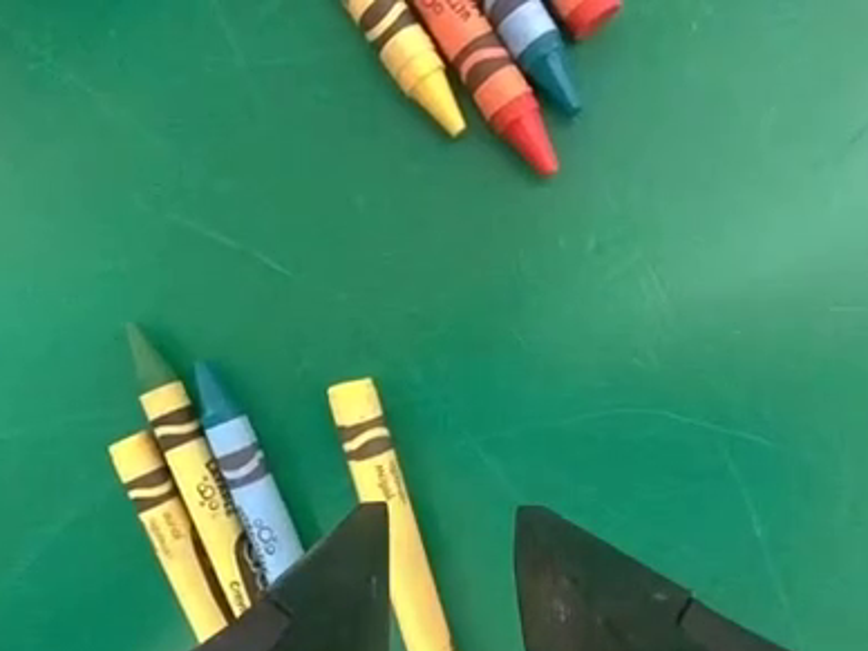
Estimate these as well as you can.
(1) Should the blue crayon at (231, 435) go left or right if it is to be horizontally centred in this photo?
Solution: Right.
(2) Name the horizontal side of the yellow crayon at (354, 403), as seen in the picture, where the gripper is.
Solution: Right.
